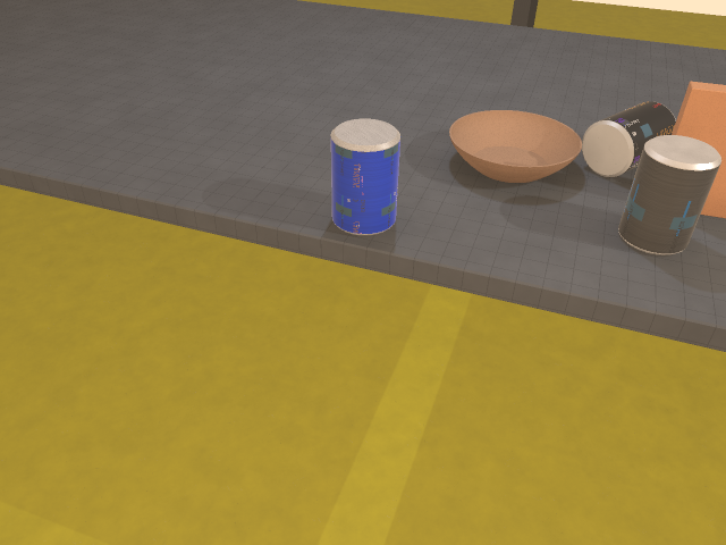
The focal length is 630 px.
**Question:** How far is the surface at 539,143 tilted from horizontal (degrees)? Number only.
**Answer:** 43

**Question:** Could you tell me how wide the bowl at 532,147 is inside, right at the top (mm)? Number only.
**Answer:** 164

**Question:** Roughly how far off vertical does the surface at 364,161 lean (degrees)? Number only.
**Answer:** 0

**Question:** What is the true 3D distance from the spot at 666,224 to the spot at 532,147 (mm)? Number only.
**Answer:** 259

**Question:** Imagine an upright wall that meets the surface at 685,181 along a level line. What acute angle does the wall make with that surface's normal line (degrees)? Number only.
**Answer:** 90

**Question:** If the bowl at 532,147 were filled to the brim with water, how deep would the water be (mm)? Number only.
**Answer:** 38

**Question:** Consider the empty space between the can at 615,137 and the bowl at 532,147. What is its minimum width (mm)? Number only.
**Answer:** 6

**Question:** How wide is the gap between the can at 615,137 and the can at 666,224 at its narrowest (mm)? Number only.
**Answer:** 81

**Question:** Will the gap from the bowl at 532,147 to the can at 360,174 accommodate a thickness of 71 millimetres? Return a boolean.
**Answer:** True

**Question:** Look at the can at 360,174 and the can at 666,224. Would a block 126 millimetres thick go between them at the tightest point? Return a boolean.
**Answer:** True

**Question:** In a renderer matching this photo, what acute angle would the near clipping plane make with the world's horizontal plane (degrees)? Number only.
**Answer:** 53

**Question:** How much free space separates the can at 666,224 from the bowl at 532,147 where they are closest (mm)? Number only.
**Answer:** 91

